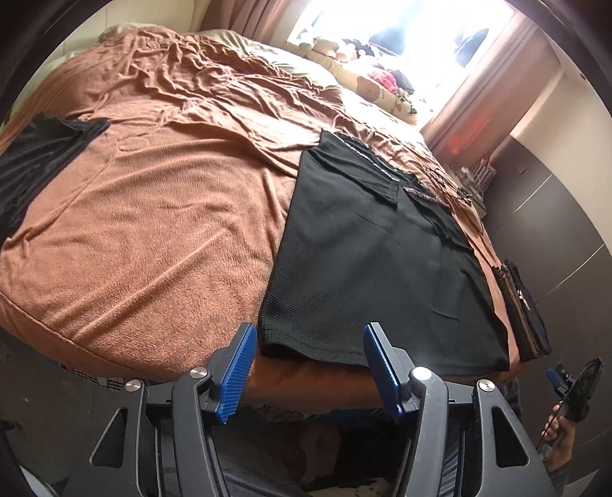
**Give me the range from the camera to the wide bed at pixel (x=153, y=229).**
~8.0 inches

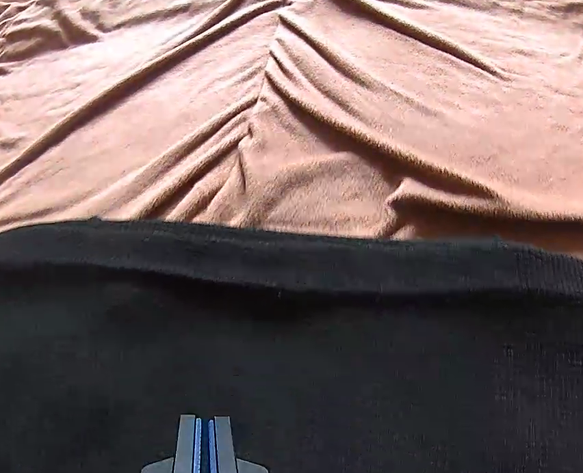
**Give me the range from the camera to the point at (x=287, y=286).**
~7.0 inches

